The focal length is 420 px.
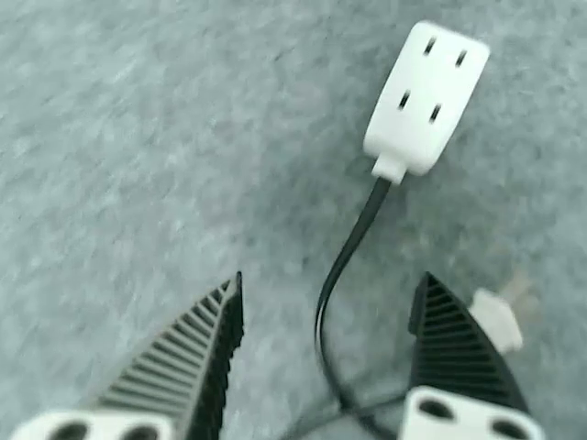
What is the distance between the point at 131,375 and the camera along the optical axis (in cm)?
8.3

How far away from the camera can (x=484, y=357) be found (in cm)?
8.5

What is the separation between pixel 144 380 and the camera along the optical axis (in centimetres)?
8.2

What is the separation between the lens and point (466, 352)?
8.7 centimetres

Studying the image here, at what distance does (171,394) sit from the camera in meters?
0.078

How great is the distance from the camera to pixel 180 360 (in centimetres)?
8.7

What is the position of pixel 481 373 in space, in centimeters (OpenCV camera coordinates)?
(3.8, 3.0, 8.1)

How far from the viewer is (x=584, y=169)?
0.156 metres

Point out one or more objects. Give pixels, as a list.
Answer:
- white outlet block [424, 95]

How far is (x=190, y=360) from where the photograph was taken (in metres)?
0.087
